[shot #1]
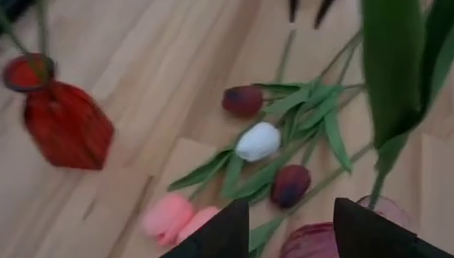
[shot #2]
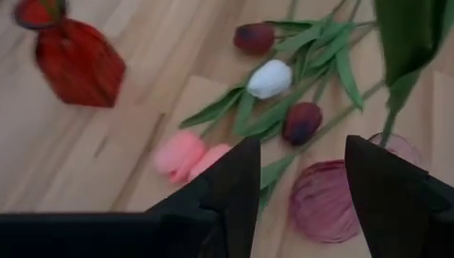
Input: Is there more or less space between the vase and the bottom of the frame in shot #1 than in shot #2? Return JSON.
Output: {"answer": "less"}
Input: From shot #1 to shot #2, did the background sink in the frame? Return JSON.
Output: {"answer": "no"}
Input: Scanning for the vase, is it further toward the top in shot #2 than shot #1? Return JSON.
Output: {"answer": "yes"}
